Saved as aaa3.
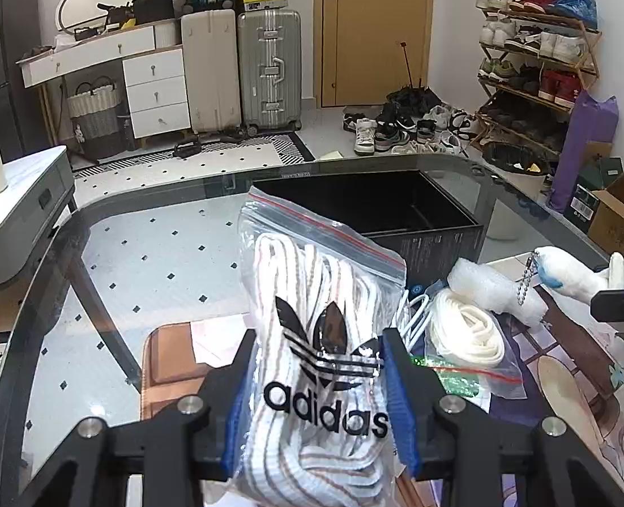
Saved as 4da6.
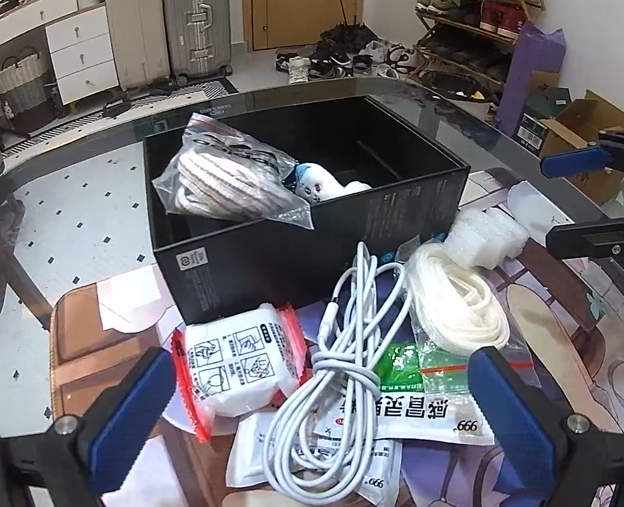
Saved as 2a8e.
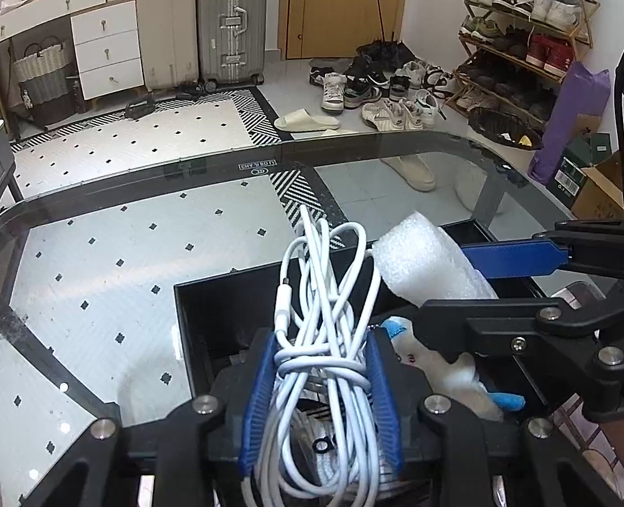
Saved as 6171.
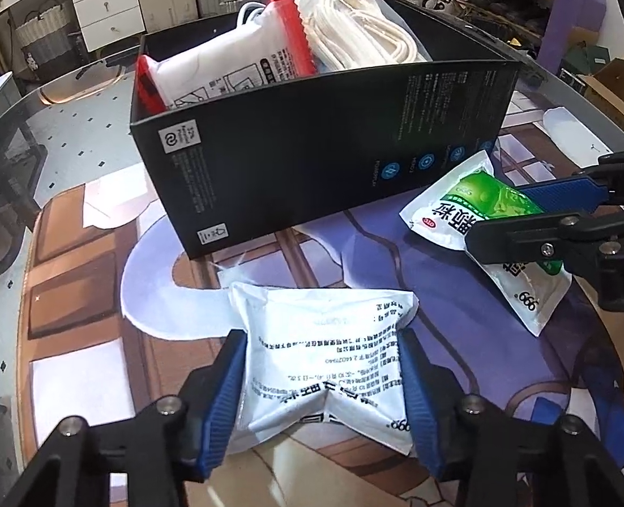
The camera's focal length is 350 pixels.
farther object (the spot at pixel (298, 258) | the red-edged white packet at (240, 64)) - The spot at pixel (298, 258).
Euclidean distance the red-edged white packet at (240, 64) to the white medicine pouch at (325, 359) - 11 centimetres.
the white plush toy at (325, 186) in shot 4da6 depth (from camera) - 23 centimetres.
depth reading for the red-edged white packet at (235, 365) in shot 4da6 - 15 centimetres.
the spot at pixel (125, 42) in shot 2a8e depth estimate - 127 centimetres.
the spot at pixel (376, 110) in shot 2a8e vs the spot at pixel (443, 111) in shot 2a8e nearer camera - The spot at pixel (376, 110) in shot 2a8e.
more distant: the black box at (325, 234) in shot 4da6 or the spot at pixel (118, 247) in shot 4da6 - The spot at pixel (118, 247) in shot 4da6.
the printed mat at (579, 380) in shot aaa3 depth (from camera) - 20 centimetres.
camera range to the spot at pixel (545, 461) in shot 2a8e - 5 centimetres.
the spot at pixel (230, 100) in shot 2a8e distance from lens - 152 centimetres.
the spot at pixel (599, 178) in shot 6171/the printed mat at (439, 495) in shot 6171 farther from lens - The spot at pixel (599, 178) in shot 6171.
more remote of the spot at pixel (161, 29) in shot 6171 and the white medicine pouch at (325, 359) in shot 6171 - The spot at pixel (161, 29) in shot 6171.
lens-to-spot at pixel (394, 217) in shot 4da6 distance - 18 centimetres.
